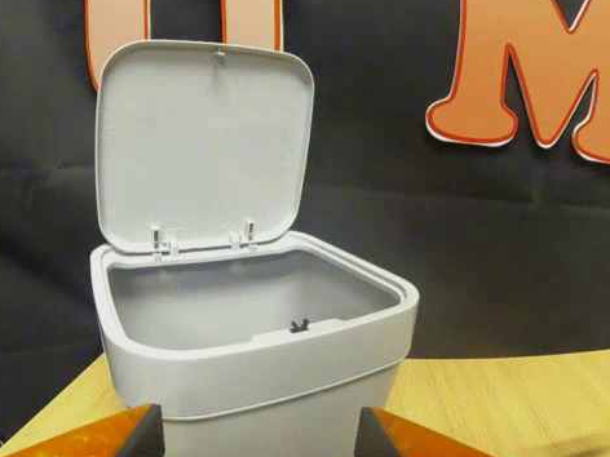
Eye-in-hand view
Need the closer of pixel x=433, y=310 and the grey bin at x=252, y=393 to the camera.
It looks like the grey bin at x=252, y=393 is nearer.

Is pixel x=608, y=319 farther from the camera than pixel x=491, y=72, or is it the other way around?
Pixel x=608, y=319, by depth.

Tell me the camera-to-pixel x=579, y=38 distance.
I'd estimate 40.1 centimetres.

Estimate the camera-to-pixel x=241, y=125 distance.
Approximately 38.6 centimetres.

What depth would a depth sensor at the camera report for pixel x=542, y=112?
I'd say 45.7 centimetres.

